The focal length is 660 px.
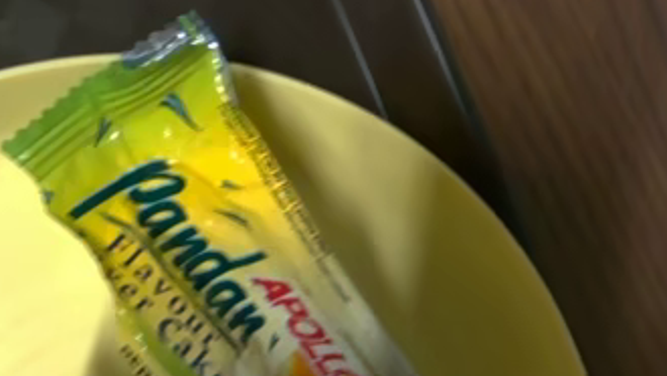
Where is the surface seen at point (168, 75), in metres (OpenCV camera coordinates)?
(-0.029, -0.020, 0.114)

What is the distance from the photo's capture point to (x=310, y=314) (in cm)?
12.6

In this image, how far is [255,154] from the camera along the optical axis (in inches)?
4.74

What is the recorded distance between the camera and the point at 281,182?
123 millimetres

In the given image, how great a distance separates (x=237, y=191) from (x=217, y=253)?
1.2 cm

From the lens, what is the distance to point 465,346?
14.5 centimetres

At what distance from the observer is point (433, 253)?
0.14 m

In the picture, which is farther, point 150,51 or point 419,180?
point 419,180

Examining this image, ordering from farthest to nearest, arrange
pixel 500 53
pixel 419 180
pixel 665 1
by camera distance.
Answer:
pixel 665 1 > pixel 500 53 > pixel 419 180

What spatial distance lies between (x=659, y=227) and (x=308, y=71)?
0.361 feet

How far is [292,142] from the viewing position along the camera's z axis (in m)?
0.13

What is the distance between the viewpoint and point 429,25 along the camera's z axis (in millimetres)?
170

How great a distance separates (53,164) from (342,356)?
0.07 metres

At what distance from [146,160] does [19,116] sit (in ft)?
0.08

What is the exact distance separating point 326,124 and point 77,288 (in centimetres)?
5.9

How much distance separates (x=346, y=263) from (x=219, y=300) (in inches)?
1.16

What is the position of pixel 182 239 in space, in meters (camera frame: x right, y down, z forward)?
(-0.028, 0.010, 0.120)

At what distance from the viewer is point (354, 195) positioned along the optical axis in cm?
13.6

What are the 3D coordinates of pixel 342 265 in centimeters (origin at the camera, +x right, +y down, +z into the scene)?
(0.1, 1.6, 13.7)

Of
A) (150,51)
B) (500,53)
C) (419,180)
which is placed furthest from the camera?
(500,53)

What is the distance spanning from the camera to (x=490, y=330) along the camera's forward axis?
0.475 feet

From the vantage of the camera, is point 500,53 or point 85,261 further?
point 500,53

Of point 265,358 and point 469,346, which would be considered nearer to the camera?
point 265,358
